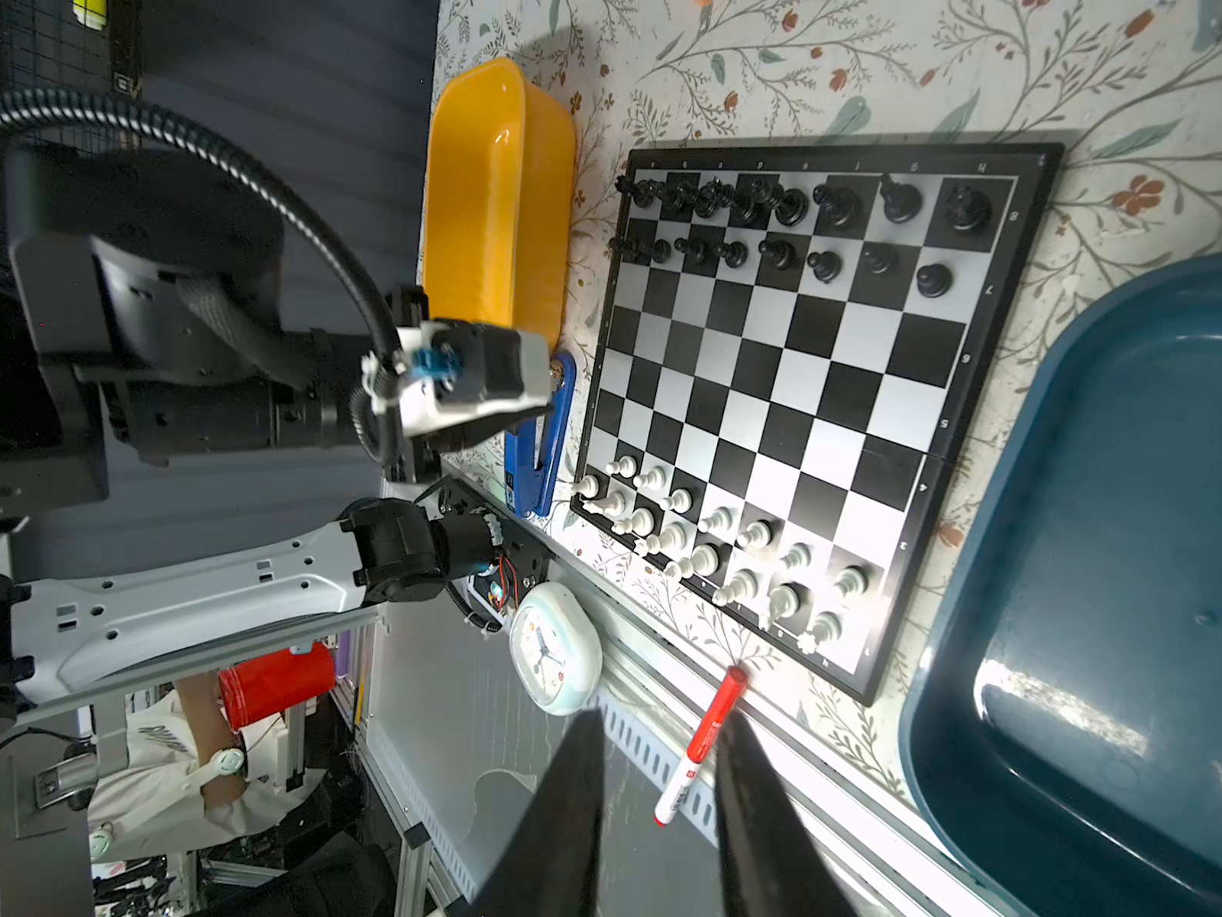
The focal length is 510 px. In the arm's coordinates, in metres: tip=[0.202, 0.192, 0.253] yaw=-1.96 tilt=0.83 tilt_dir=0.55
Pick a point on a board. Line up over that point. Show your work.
Board: at (791, 390)
Where the gripper would land: (953, 540)
Offset right in the picture ≈ -0.086 m
Offset up in the picture ≈ 0.079 m
Picture right, in the arm's axes = (cos(yaw), sin(yaw)) = (cos(-1.96), sin(-1.96)) = (-0.379, -0.925)
Picture up, in the arm's axes = (-sin(yaw), cos(yaw)) = (0.925, -0.379)
Move = offset right · picture right + offset up · picture up = -0.086 · (-0.379, -0.925) + 0.079 · (0.925, -0.379) = (0.106, 0.050) m
New position = tip + move = (0.202, 0.192) + (0.106, 0.050) = (0.308, 0.242) m
Distance to move = √(0.106² + 0.050²) = 0.117 m
Lined up before the move (within 0.02 m)? 0.117 ≥ 0.02, so no
